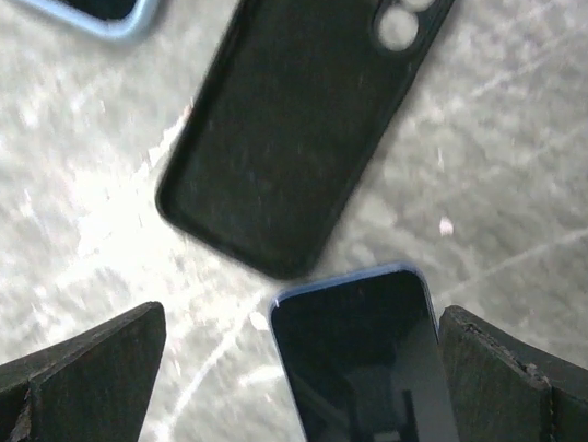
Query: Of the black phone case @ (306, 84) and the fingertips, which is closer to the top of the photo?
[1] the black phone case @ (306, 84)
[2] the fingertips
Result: 1
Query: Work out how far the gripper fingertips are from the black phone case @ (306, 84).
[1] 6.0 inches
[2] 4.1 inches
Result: 2
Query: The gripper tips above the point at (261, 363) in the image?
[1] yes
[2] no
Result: 1
